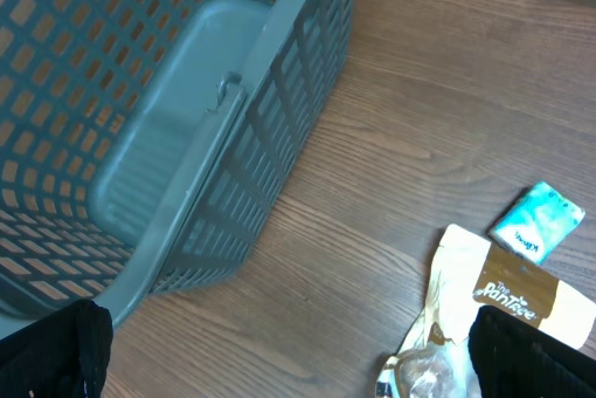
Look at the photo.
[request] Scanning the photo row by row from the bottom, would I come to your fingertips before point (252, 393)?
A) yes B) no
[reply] B
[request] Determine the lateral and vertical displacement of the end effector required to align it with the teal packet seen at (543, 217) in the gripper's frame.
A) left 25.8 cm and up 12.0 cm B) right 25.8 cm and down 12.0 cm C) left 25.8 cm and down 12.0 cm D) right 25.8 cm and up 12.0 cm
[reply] B
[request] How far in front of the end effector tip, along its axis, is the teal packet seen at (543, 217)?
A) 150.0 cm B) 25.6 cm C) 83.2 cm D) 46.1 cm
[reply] B
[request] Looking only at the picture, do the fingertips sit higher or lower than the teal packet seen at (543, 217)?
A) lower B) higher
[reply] A
